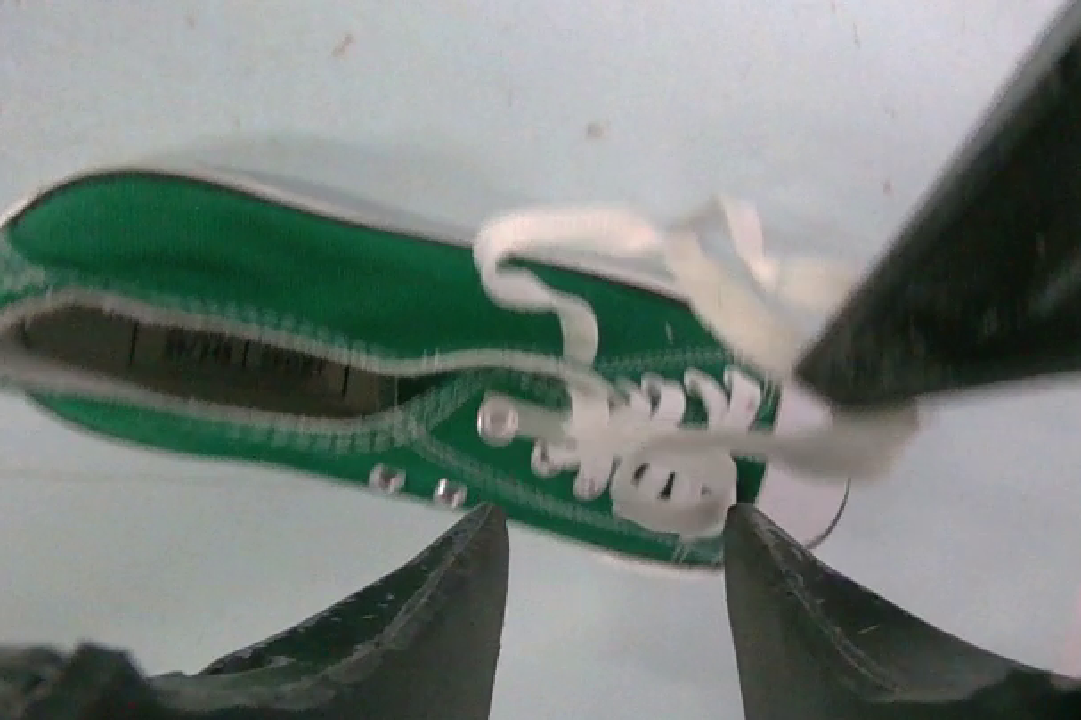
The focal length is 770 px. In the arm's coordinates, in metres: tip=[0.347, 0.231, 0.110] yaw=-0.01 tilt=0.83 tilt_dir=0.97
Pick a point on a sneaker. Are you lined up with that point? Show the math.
Sneaker: at (234, 316)
Where the gripper would land if it went straight down: (524, 472)
Offset right in the image ≈ -0.058 m
Offset up in the image ≈ 0.040 m
Image right, in the arm's axes = (cos(yaw), sin(yaw)) = (cos(-0.01), sin(-0.01)) = (1.000, -0.010)
Image up, in the arm's axes = (-sin(yaw), cos(yaw)) = (0.010, 1.000)
Move = offset right * image right + offset up * image up = -0.058 * (1.000, -0.010) + 0.040 * (0.010, 1.000) = (-0.058, 0.041) m
New position = tip + move = (0.347, 0.231) + (-0.058, 0.041) = (0.289, 0.272) m
Distance to move = sqrt((-0.058)^2 + 0.041^2) = 0.071 m
Lined up (within 0.02 m)? 0.071 >= 0.02, so no
